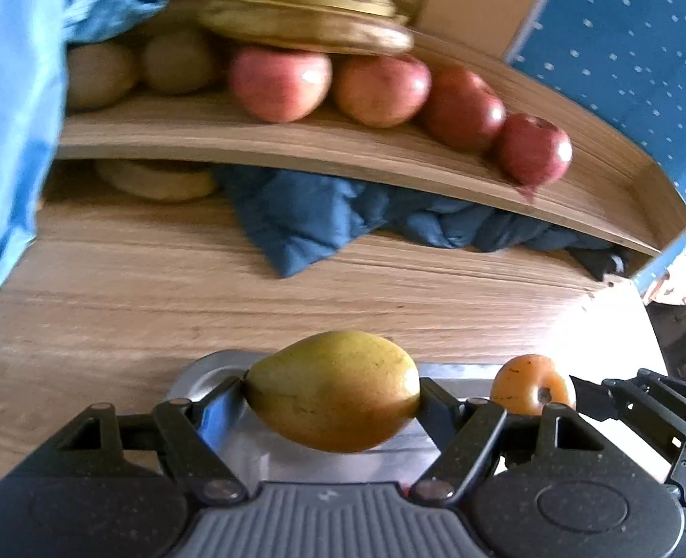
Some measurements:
I want to know how far the yellow-green mango seen at (333, 390) is from the camera.

109 mm

Using depth, how far is the metal tray seen at (208, 373) from the spot at pixel (506, 158)?

261 mm

How far is the yellow-green mango seen at (333, 390) away from the dark blue cloth seen at (325, 222)?

146 mm

please estimate depth for the orange fruit seen at (533, 390)

136 mm

How far off is the dark blue cloth seen at (325, 222) from whoever took this picture?

236 mm

Depth reading at the metal tray seen at (208, 373)?

173 mm

What's the distance to the wooden shelf seen at (277, 141) from the camera position?

211 mm

Checking: how far is the wooden table seen at (130, 300) from my camera right now?

195 mm

